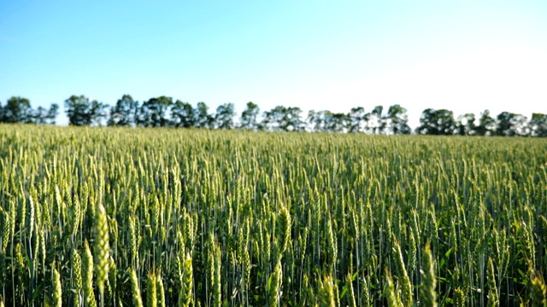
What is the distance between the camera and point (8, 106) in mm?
44125

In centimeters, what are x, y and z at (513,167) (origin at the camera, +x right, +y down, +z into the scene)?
(375, 22, 557)

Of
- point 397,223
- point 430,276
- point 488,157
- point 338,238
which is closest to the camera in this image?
point 430,276

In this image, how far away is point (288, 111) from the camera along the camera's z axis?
52656 mm

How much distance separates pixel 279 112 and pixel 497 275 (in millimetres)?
51208

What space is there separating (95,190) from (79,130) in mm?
7533

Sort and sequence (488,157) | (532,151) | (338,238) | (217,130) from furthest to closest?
(217,130) → (532,151) → (488,157) → (338,238)

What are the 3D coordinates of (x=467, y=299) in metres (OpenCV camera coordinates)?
(0.90, 0.68, 1.65)

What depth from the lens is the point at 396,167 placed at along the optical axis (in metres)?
4.38

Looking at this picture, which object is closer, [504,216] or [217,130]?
[504,216]

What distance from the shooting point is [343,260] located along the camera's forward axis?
1.89m

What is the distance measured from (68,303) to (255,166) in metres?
1.92

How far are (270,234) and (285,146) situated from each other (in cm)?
517

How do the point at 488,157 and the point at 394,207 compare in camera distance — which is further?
the point at 488,157

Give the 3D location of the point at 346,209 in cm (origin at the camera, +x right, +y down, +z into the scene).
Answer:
(59, 45, 288)

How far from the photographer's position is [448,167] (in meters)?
4.74

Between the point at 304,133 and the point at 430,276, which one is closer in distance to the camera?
the point at 430,276

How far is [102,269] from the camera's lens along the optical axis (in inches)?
27.9

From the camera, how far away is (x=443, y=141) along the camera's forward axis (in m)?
11.2

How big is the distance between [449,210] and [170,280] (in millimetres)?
2184

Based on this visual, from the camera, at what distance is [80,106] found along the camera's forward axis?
4741 cm

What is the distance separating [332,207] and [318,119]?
54.7 metres

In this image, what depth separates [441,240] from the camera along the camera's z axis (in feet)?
8.23
